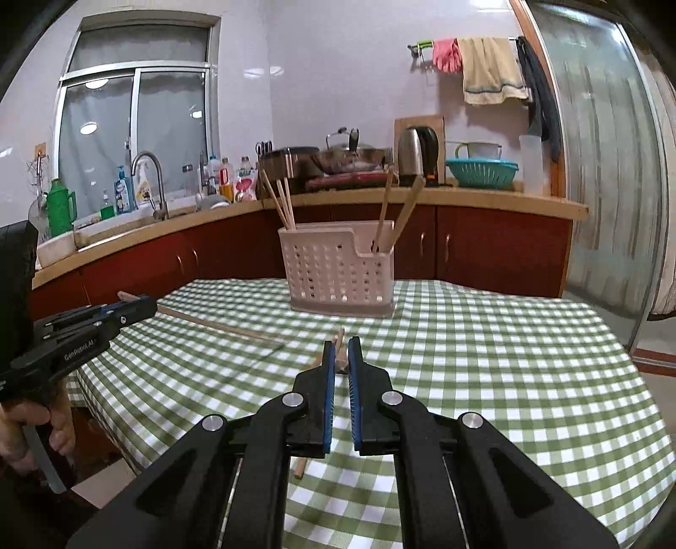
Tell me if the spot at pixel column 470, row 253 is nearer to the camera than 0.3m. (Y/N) N.
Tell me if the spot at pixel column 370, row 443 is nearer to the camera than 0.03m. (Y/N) N.
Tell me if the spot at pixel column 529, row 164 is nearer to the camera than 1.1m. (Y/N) Y.
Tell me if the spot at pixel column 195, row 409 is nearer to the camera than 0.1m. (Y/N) N.
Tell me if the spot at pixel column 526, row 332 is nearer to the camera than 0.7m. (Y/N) Y.
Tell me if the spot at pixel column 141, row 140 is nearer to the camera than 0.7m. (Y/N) N.
